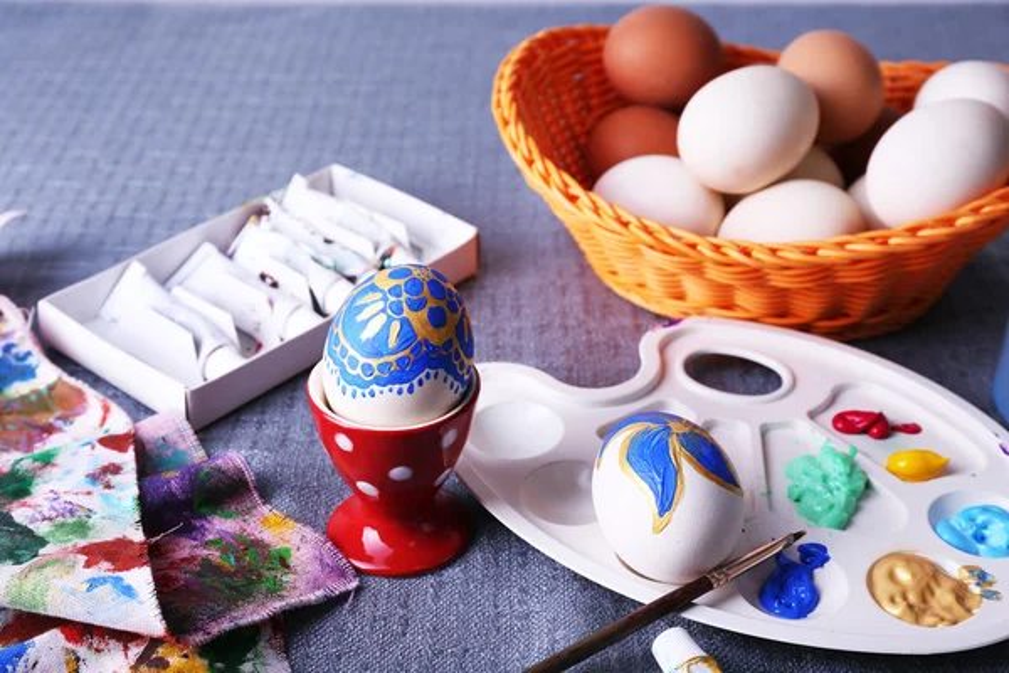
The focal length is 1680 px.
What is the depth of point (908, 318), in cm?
63.4
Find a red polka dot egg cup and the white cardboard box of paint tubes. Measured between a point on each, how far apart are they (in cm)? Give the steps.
Red polka dot egg cup: pixel (396, 487), depth ≈ 50.5 cm
White cardboard box of paint tubes: pixel (264, 360), depth ≈ 58.6 cm
Offset across the image ≈ 6.3 cm
Depth offset = 58.6 − 50.5 = 8.1 cm
Total distance = √(offset across the image² + depth offset²) = √(6.3² + 8.1²) = 10.3 cm
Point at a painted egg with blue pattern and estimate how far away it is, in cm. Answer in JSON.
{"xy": [666, 497], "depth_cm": 48.2}
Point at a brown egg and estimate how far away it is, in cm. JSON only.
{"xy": [661, 56], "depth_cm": 66.8}
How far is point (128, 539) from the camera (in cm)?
50.5
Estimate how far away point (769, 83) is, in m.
0.617
